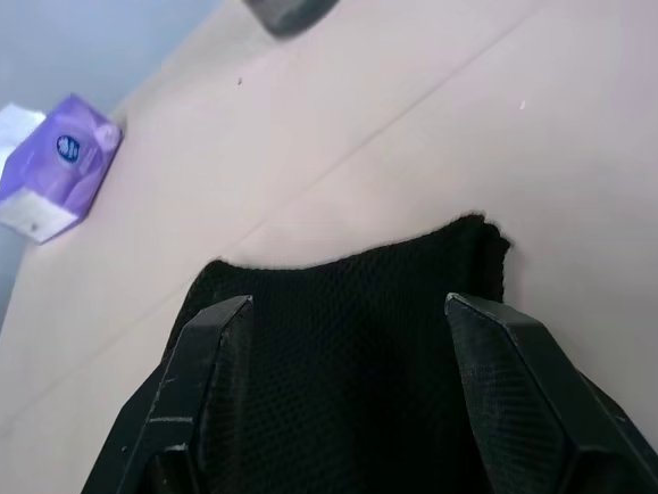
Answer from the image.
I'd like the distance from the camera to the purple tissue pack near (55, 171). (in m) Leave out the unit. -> 0.428
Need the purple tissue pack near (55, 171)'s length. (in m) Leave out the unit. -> 0.151
